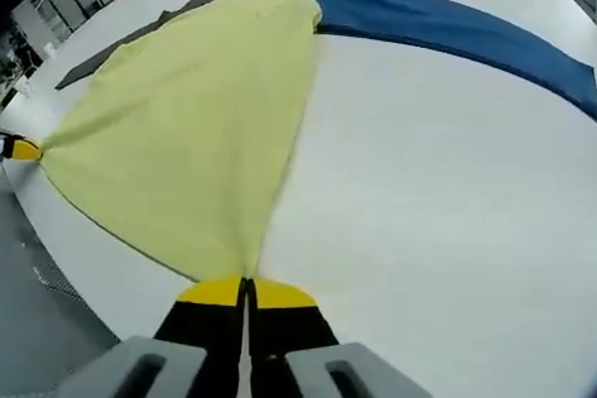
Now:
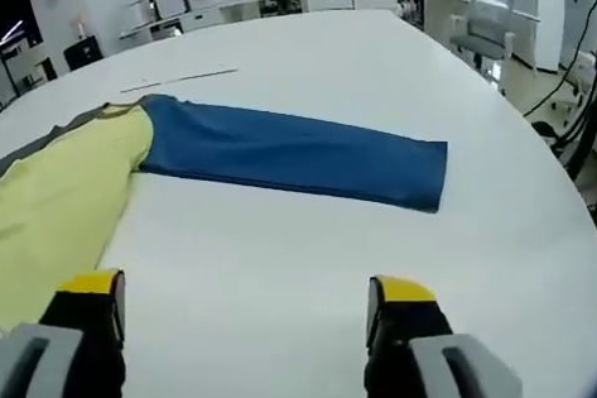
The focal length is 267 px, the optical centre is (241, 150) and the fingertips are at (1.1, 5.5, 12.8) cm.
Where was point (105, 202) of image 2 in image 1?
[287, 60]
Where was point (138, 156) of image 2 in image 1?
[313, 18]
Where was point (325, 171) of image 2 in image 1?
[516, 57]
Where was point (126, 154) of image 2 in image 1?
[298, 17]
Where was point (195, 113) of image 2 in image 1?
out of view
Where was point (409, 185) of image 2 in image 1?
[579, 91]
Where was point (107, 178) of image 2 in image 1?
[277, 40]
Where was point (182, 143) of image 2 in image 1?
[361, 10]
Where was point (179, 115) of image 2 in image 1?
out of view
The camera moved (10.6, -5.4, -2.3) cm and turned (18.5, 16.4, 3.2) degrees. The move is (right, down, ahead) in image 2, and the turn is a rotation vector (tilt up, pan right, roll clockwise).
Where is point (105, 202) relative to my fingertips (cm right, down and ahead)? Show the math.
Same point in image 1: (287, 60)
Lens distortion: too large to triangulate
Depth ≈ 23.3 cm
Right of the camera ≈ -13.3 cm
Down from the camera ≈ 5.1 cm
From the fingertips = (right, down, depth) - fingertips = (-13.3, 5.1, 23.3) - (1.1, 5.5, 12.8) = (-14.4, -0.4, 10.5) cm
Would closing now pinch that exact spot? no
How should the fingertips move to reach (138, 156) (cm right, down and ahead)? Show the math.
Same point in image 1: (313, 18)
Lens distortion: too large to triangulate
Depth ≈ 28.4 cm
Right of the camera ≈ -11.6 cm
Down from the camera ≈ 0.7 cm
From the fingertips = (right, down, depth) - fingertips = (-11.6, 0.7, 28.4) - (1.1, 5.5, 12.8) = (-12.7, -4.8, 15.6) cm
Would closing now pinch that exact spot? no
